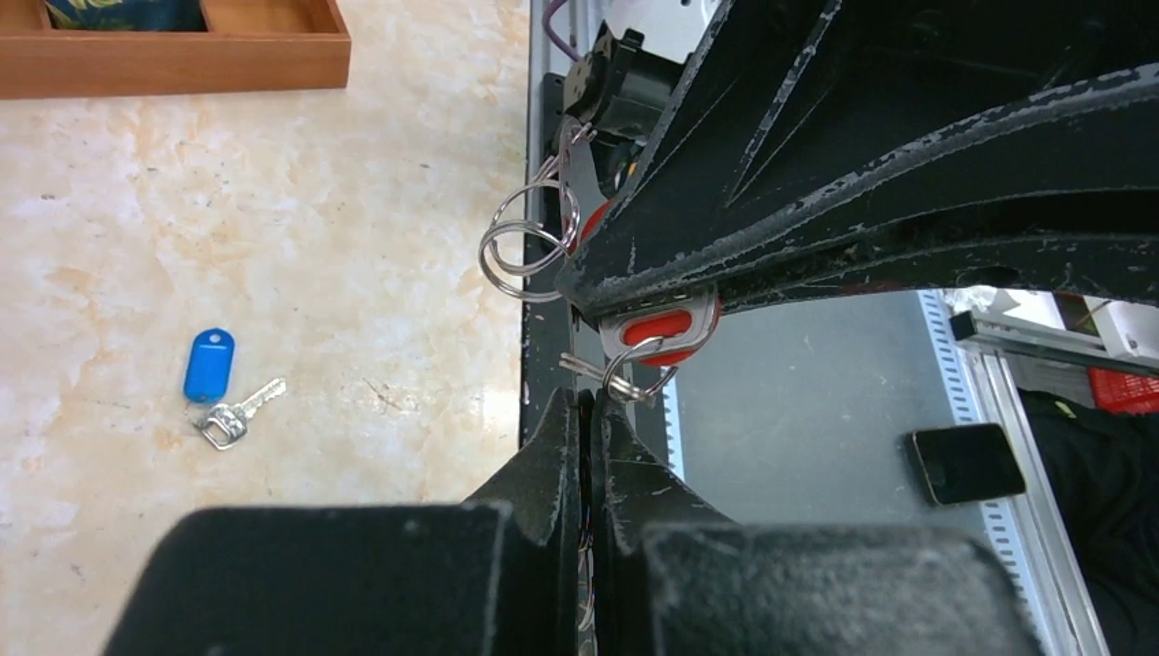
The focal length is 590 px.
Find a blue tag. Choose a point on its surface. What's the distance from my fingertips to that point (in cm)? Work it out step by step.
Where the fingertips would meet: at (589, 405), depth ≈ 14.9 cm
Blue tag: at (211, 356), depth ≈ 35.1 cm
Ahead = object depth - fingertip depth = 35.1 - 14.9 = 20.2 cm
Right of the fingertips ≈ -22.7 cm
Down from the fingertips ≈ -0.3 cm
Distance = √(ahead² + right² + down²) = √(20.2² + (-22.7)² + (-0.3)²) = 30.4 cm
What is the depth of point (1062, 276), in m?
0.102
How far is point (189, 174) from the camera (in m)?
0.395
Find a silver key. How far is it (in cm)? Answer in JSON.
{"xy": [227, 417], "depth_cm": 34.5}
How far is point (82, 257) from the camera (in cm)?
34.9
